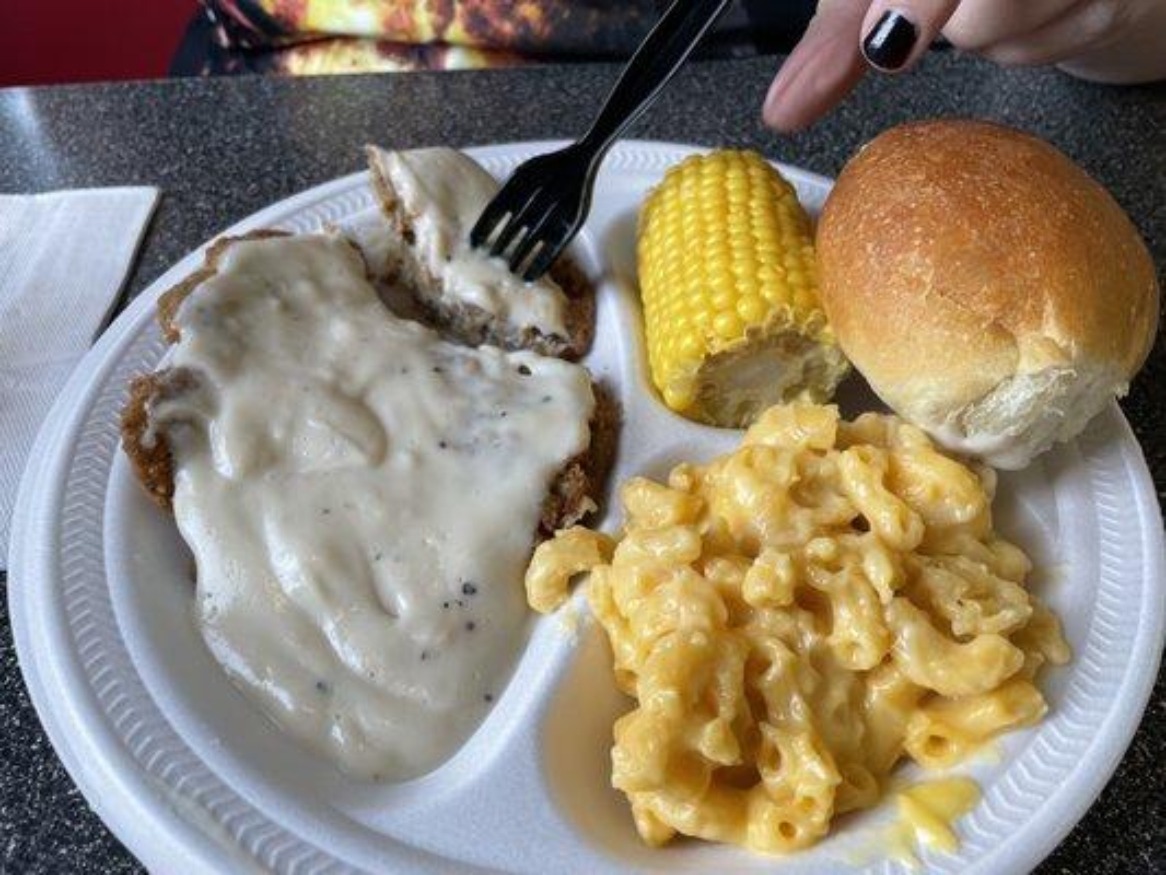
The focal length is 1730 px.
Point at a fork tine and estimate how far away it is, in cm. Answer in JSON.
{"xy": [532, 237], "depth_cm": 44.4}
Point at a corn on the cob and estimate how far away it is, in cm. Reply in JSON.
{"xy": [731, 292], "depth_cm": 40.3}
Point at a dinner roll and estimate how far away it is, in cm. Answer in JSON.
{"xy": [985, 287], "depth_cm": 36.7}
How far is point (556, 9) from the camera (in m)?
0.575
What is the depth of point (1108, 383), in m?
0.376
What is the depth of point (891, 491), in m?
0.372
